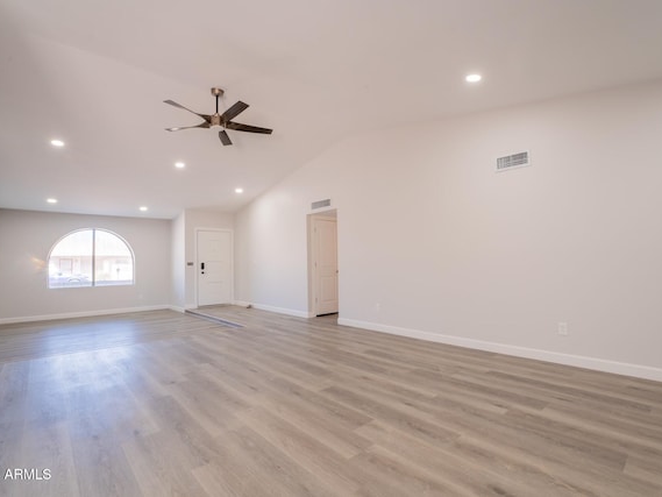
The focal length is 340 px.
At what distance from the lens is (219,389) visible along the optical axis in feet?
10.3

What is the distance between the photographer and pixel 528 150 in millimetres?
3868

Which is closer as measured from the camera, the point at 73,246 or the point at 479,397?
the point at 479,397

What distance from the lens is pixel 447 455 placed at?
2.00m

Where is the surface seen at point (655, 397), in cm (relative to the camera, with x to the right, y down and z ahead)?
(266, 122, 274)

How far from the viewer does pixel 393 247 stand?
5.21 m

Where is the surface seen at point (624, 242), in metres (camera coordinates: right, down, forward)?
(2.87, -0.06, 3.27)

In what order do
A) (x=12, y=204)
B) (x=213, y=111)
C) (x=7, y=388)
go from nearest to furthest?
(x=7, y=388)
(x=213, y=111)
(x=12, y=204)

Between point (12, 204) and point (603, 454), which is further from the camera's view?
point (12, 204)

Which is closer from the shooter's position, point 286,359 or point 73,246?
point 286,359

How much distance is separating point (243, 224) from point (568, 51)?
7.51 m

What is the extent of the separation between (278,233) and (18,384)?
487 cm

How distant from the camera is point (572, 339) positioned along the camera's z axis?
3557 millimetres

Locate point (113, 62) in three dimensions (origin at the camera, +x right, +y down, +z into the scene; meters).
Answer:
(-2.20, -1.89, 3.54)

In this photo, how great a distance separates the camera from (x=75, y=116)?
4.36m

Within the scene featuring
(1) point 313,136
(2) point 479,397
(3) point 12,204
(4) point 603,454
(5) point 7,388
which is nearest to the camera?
(4) point 603,454

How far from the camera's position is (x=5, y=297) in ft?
24.3

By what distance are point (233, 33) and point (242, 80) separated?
91cm

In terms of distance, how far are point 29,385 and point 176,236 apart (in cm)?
602

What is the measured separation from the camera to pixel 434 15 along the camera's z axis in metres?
2.57

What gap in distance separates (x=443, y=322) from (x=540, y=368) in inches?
51.0

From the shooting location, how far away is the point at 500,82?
11.3 feet

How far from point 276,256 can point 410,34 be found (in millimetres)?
5523
